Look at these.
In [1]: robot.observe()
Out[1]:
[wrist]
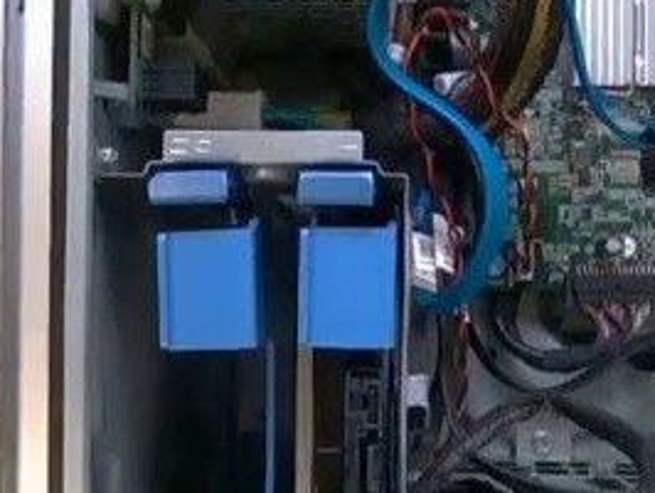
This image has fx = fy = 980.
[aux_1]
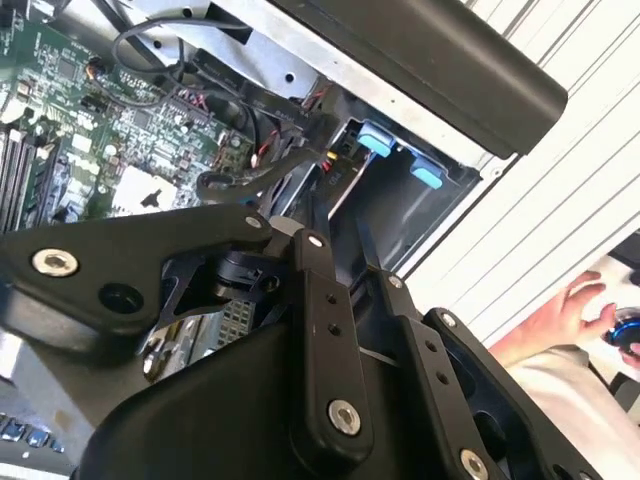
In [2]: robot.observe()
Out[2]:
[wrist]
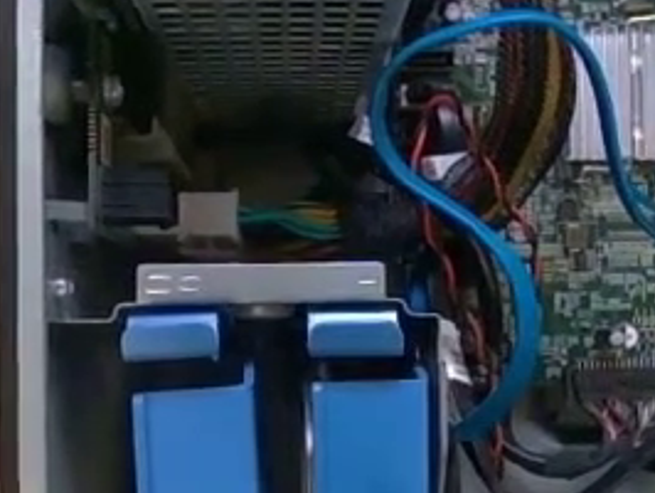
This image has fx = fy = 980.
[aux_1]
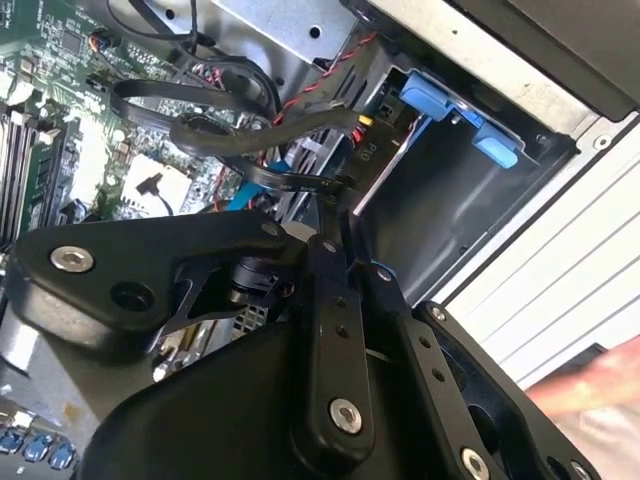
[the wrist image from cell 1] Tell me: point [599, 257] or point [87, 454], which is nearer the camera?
Point [87, 454], I think.
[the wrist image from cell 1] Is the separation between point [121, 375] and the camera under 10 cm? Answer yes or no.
No.
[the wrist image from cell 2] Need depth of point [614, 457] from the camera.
30.0 cm, roughly.
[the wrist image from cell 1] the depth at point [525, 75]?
The camera is 29.0 cm from point [525, 75].
